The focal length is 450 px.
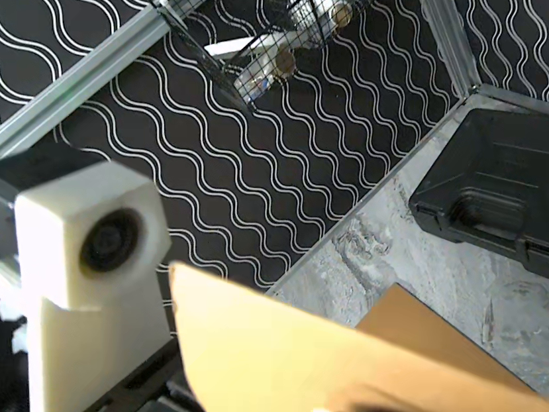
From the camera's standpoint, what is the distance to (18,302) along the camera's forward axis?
0.500 feet

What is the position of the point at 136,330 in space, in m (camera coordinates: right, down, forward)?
(-0.044, 0.038, 0.160)

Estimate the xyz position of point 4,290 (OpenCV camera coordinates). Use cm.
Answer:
(-7.9, 2.3, 15.3)

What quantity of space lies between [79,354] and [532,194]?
48.8 cm

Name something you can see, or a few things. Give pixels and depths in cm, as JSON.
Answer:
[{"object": "black case", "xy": [532, 191], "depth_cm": 47.7}]

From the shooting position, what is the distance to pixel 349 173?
784 millimetres

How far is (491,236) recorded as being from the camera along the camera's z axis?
0.499 metres

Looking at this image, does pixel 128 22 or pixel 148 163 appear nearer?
pixel 128 22

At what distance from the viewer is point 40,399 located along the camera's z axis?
0.147 meters

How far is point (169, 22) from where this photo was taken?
55.8 cm

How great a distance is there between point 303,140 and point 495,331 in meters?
0.397

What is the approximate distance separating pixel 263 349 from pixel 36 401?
8.1cm

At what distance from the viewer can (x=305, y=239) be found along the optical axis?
2.612 ft

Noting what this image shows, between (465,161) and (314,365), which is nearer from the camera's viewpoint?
(314,365)

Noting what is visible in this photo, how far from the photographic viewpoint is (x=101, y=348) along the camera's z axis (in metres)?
0.154

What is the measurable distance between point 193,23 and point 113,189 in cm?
49.9

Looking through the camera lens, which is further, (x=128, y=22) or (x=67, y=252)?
(x=128, y=22)

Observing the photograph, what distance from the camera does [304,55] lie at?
26.37 inches
